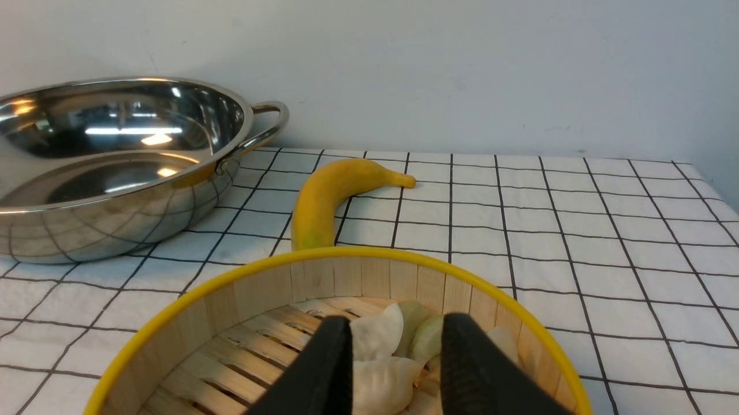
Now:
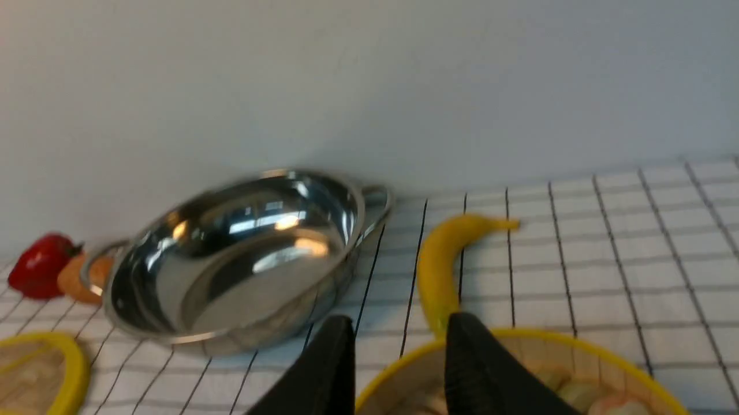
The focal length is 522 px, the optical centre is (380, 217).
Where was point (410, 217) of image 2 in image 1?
[301, 160]
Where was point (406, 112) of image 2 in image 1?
[318, 41]
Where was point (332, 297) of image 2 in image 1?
[187, 214]
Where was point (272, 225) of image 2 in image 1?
[139, 136]
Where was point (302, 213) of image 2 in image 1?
[177, 131]
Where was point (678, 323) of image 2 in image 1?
[554, 290]
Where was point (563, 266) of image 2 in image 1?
[450, 227]
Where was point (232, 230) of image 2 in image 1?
[89, 131]
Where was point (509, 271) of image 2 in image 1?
[394, 224]
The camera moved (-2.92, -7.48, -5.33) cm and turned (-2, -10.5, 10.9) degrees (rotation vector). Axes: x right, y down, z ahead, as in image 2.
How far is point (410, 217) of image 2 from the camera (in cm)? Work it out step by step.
Same point in image 1: (301, 160)
Lens distortion: small
Corrected for the turn = (301, 160) rotated by (2, 10.5, -10.9) degrees = (386, 149)
Shift in y = 149 - 217 = -68 px
Pixels from centre = 149 - 217 = -68 px
Depth = (focal length · move down - pixels from centre · move ahead) / shift = (522 · (-7.48) - (-68) · (-5.33)) / (-68) = (-3904.56 - 362.44) / (-68) = -4267 / (-68) = 62.8 cm
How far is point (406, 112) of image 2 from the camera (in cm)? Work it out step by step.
Same point in image 1: (318, 41)
Lens distortion: small
Corrected for the turn = (318, 41) rotated by (2, 10.5, -10.9) degrees = (379, 28)
Shift in y = 28 - 112 = -84 px
Pixels from centre = 28 - 217 = -189 px
Depth = (focal length · move down - pixels from centre · move ahead) / shift = (522 · (-7.48) - (-189) · (-5.33)) / (-84) = (-3904.56 - 1007.37) / (-84) = -4911.93 / (-84) = 58.5 cm
